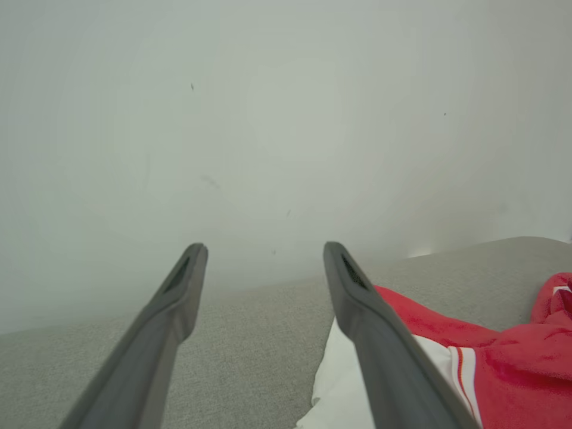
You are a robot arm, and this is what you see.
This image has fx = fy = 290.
What's the distance to the garment at (532, 369) from the camera position?
=> Its depth is about 21.8cm.
What's the distance to point (10, 45) from the camera position?
=> Its depth is about 34.7cm.
What's the distance to point (25, 372) from the camera position?
=> Its depth is about 24.2cm.
What's the distance to point (152, 162) from the camera position?
=> Its depth is about 47.8cm.
What's the distance to point (398, 94) from the camera position?
=> Its depth is about 62.0cm.
What's the distance to point (257, 226) from the camera position?
=> Its depth is about 60.8cm.
